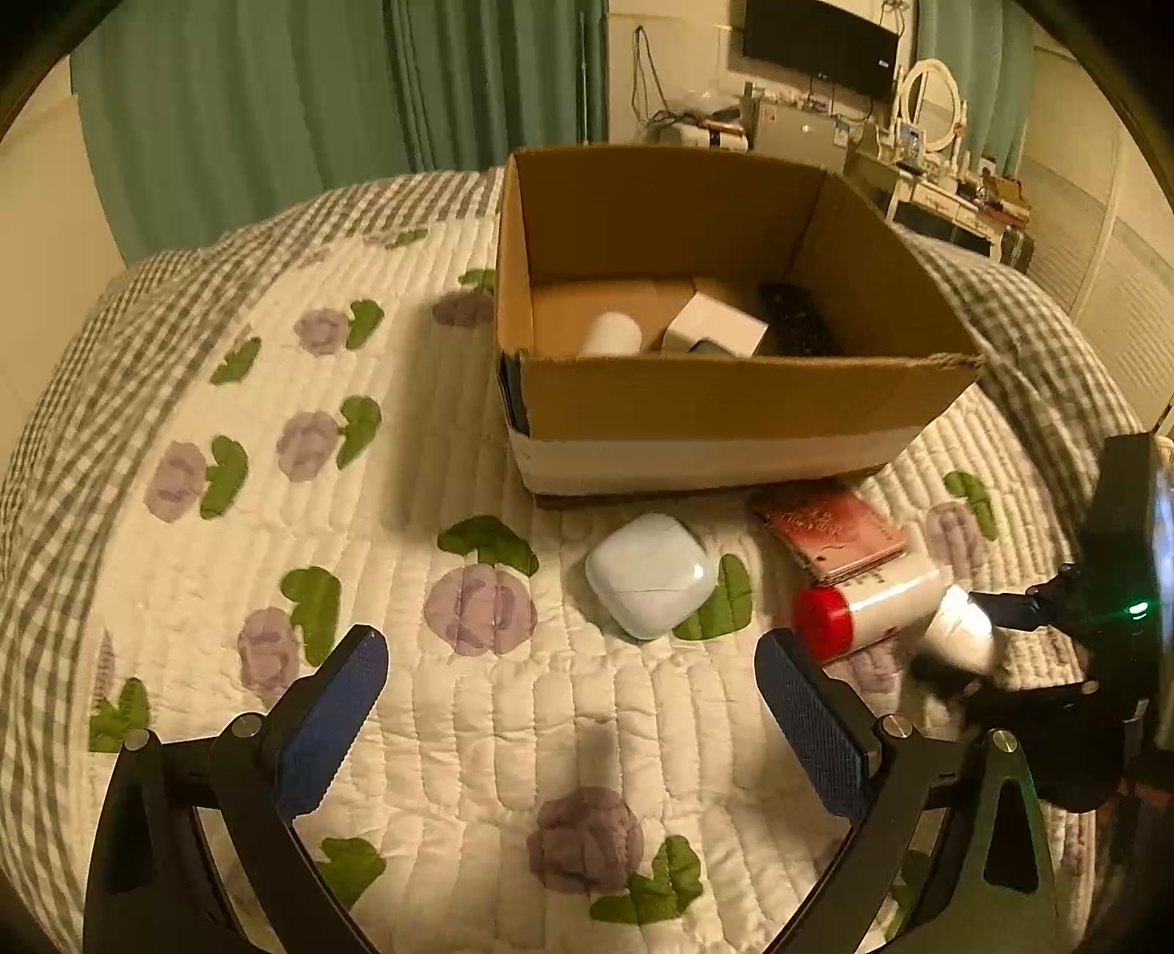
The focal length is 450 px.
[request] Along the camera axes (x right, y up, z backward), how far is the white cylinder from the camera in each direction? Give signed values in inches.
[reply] (0.9, 3.6, -9.2)
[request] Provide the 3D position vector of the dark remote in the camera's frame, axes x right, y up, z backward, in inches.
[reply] (6.2, 4.9, -10.4)
